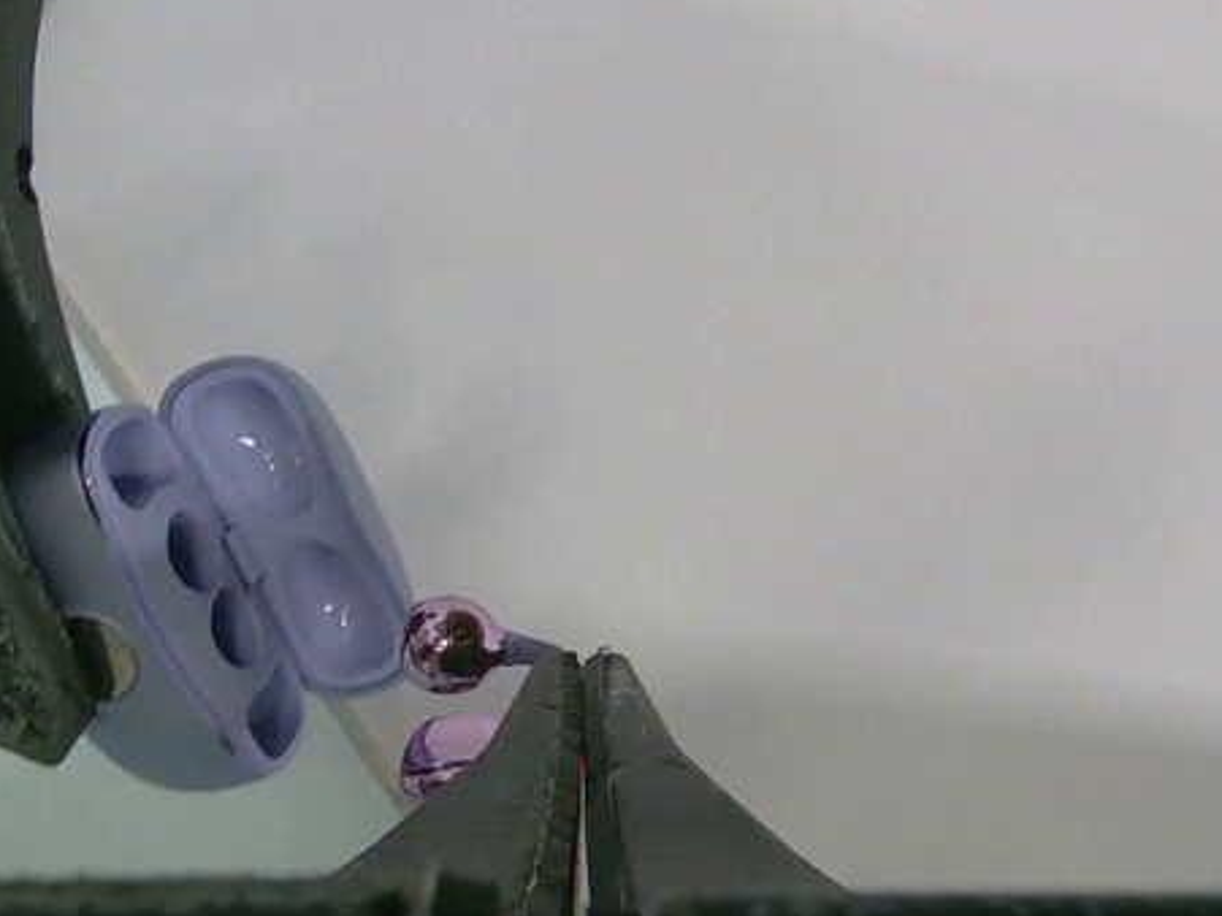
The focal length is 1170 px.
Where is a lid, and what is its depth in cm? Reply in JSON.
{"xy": [228, 486], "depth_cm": 18.5}
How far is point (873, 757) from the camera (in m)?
0.579
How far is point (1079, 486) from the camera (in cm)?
51.1
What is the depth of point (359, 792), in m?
0.673
